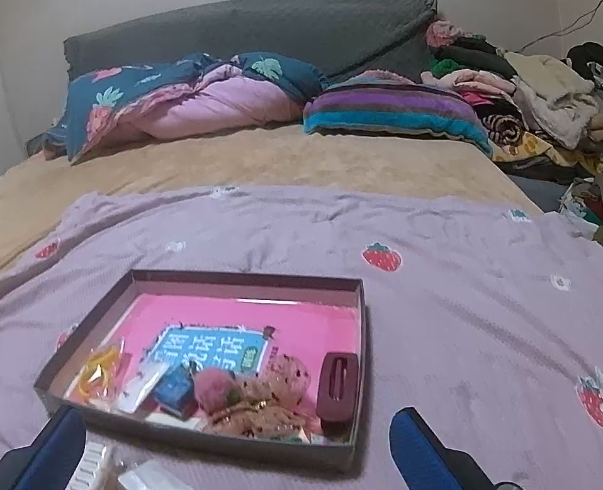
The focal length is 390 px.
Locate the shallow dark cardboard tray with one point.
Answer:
(357, 332)

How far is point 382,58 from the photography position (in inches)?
73.60

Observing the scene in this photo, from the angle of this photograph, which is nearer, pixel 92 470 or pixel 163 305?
pixel 92 470

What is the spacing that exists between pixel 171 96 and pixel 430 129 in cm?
88.2

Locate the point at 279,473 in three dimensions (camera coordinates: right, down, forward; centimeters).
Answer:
(-1.2, 17.5, 26.1)

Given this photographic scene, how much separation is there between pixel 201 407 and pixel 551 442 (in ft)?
1.07

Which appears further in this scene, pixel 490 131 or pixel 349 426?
pixel 490 131

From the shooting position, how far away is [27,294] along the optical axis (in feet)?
1.51

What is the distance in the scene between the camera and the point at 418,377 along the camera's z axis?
34.7cm

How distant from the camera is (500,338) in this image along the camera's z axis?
385 millimetres

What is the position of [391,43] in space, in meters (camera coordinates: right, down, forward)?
(0.510, -1.080, 1.832)

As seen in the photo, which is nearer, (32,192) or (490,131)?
(32,192)

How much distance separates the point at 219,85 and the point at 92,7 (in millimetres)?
1531

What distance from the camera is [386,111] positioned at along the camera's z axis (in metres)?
1.18

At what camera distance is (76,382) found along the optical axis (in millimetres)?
342

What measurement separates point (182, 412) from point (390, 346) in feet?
0.72

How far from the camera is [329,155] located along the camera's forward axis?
101.3 centimetres

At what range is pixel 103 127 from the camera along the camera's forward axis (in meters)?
1.23
